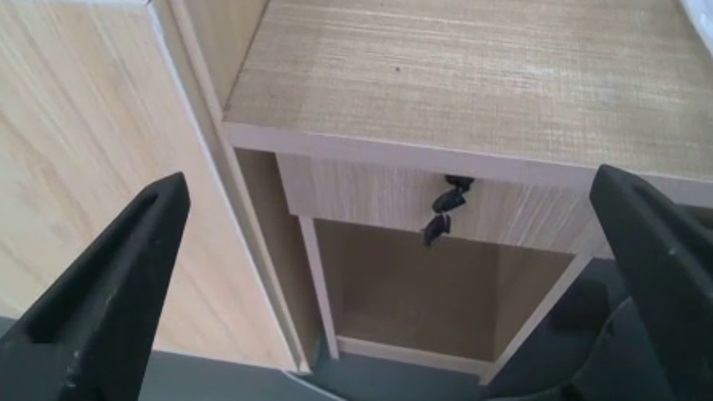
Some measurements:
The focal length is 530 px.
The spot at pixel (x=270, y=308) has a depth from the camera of 63.8 centimeters.
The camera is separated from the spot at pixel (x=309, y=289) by 75.5 centimeters.
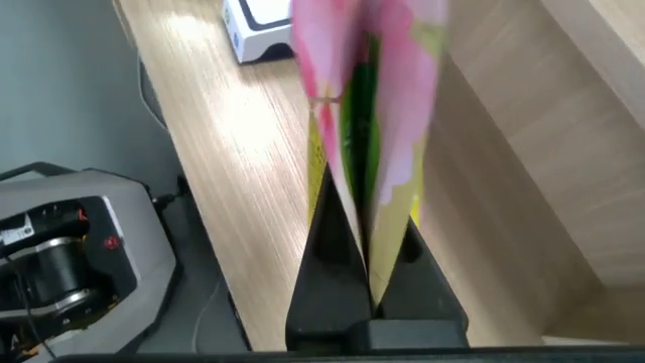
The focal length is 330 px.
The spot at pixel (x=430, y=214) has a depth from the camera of 45.2 centimeters.
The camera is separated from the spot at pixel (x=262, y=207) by 39.3 centimeters.
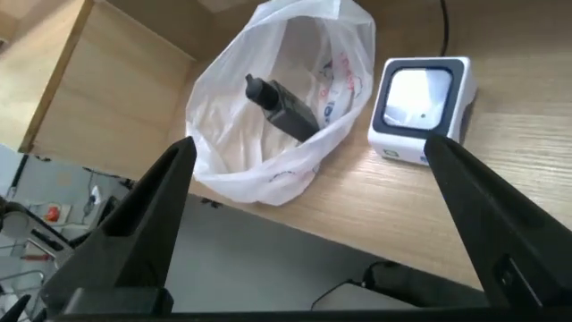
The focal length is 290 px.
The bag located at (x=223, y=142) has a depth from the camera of 48.6 centimeters.
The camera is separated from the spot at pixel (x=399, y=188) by 35.3 centimeters.
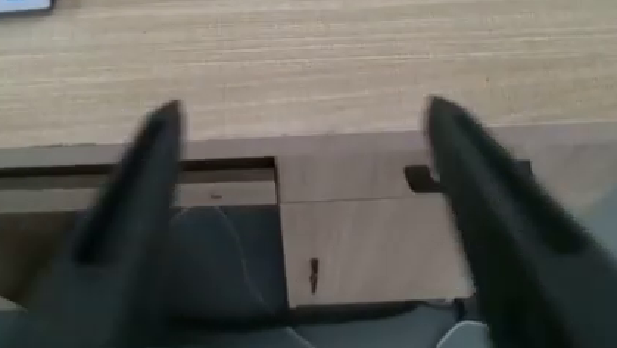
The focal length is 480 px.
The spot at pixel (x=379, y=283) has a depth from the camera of 66.7 centimeters.
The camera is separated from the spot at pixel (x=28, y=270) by 86.9 centimeters.
